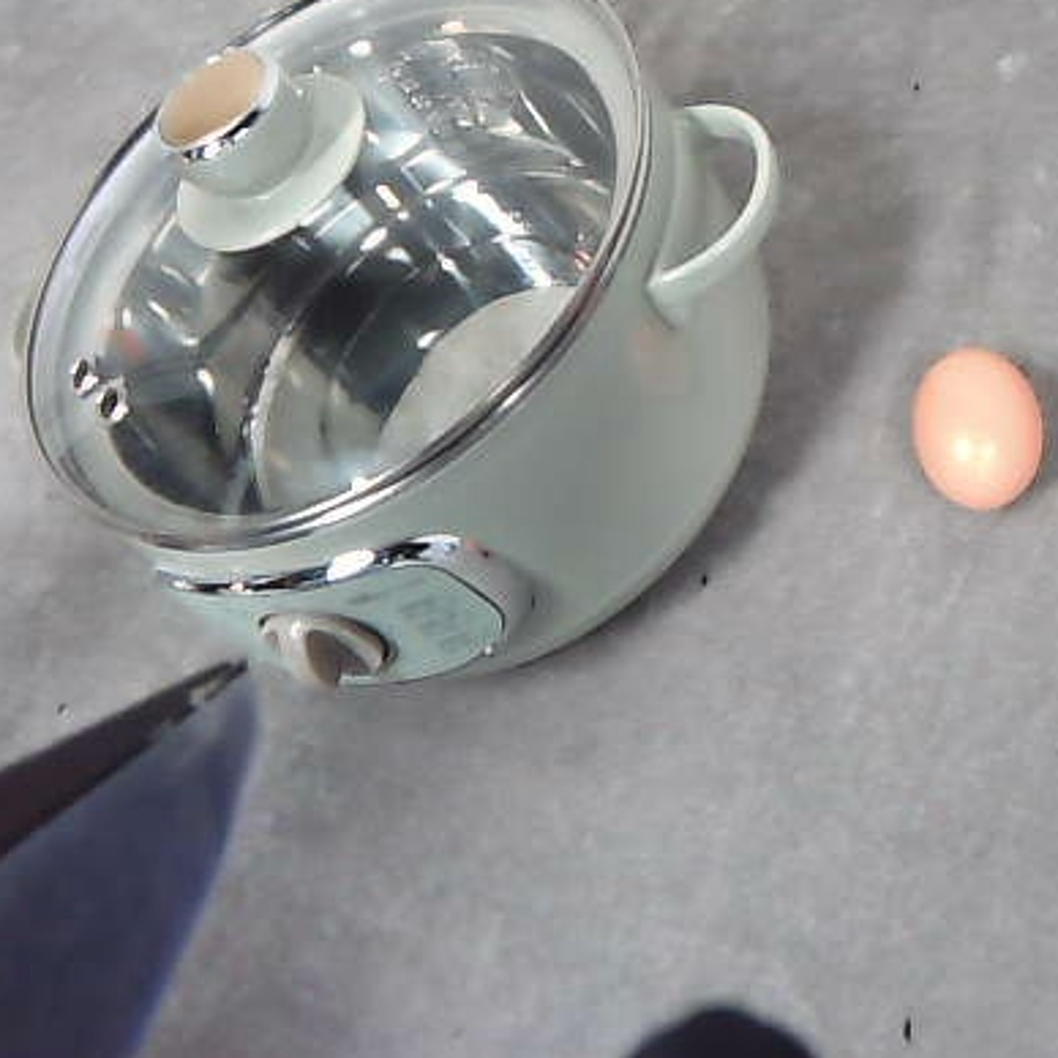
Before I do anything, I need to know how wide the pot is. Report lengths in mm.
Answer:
217
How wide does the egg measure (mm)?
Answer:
43
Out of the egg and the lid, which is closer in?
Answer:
egg
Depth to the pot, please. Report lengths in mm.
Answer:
376
